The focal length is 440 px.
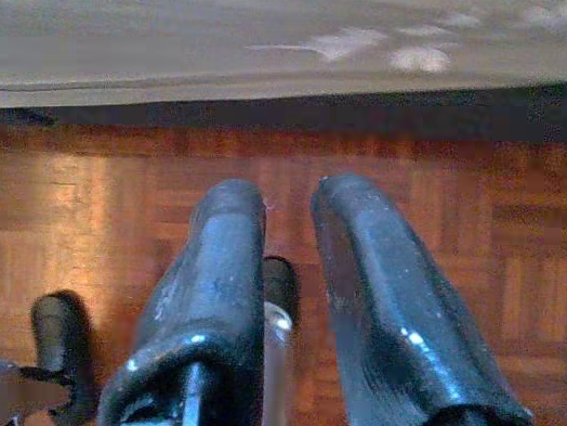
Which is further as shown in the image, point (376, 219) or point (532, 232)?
point (532, 232)

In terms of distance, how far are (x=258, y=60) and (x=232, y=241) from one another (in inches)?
11.31

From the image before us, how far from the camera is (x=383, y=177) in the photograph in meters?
0.659

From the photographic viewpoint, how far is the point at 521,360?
0.661 m

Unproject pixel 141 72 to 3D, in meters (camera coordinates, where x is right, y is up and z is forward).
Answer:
(-0.113, 0.112, 0.349)

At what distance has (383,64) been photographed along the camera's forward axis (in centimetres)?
34.0

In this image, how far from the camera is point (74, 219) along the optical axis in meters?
0.687

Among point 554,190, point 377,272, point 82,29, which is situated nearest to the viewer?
point 377,272

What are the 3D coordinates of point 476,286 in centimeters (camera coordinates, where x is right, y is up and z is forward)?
(29.5, -11.3, 66.2)

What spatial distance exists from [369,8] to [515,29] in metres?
0.109

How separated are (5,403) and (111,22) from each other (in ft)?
1.356

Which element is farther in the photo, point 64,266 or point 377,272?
point 64,266

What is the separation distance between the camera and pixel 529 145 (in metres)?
0.638

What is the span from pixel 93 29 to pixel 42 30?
36mm

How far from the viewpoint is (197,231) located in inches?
2.84

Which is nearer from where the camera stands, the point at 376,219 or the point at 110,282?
the point at 376,219

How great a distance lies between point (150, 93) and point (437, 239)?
0.466 m

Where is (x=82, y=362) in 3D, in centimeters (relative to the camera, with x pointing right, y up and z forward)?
(-30.8, -22.9, 66.2)

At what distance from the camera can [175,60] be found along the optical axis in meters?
0.327

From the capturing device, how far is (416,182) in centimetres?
65.7

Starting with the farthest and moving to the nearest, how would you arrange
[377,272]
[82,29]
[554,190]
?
[554,190] > [82,29] > [377,272]

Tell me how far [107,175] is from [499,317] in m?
0.642

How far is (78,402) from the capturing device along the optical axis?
64.3 centimetres
